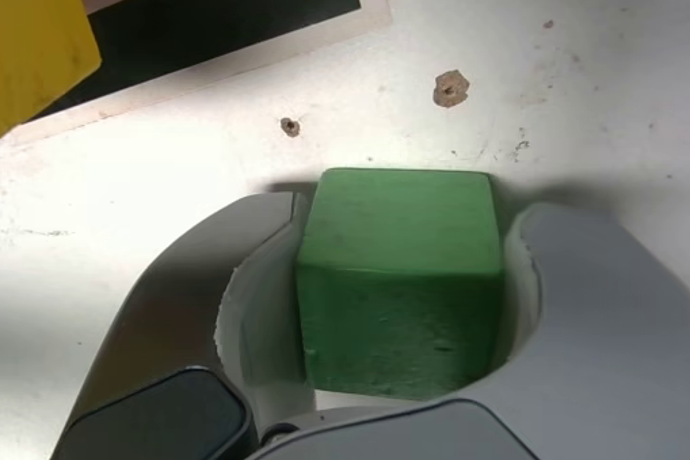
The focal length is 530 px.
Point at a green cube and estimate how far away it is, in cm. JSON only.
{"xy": [401, 253], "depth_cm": 10.6}
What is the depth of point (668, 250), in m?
0.13
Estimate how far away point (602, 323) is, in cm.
7.0
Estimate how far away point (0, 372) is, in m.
0.23
